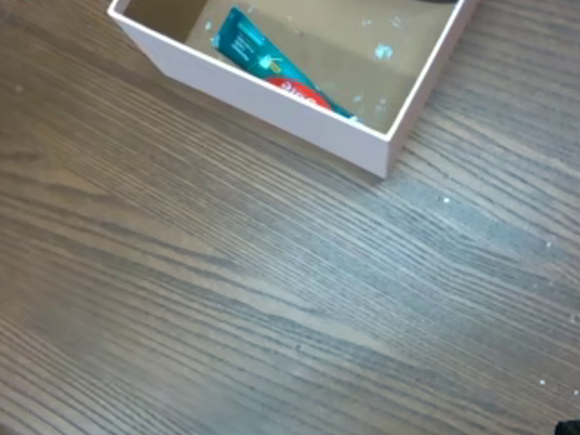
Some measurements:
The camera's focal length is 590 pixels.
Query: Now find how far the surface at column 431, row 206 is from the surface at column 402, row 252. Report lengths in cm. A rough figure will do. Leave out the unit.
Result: 4
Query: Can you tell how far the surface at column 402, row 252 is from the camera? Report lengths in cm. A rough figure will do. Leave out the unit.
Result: 41
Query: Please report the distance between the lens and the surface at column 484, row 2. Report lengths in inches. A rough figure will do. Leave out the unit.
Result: 17
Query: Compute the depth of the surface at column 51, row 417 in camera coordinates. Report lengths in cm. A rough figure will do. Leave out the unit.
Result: 42
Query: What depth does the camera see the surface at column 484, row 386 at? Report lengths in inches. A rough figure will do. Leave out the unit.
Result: 15
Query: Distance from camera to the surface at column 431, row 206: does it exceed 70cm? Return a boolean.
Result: False
